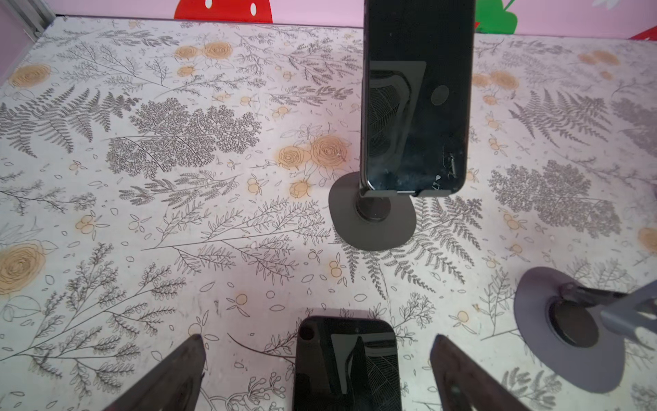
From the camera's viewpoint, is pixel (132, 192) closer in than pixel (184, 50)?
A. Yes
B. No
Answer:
A. Yes
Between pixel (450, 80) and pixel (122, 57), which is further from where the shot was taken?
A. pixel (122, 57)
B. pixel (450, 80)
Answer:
A. pixel (122, 57)
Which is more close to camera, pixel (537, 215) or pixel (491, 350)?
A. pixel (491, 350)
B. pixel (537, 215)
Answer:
A. pixel (491, 350)
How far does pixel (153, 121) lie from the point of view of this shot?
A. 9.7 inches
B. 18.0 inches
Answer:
A. 9.7 inches
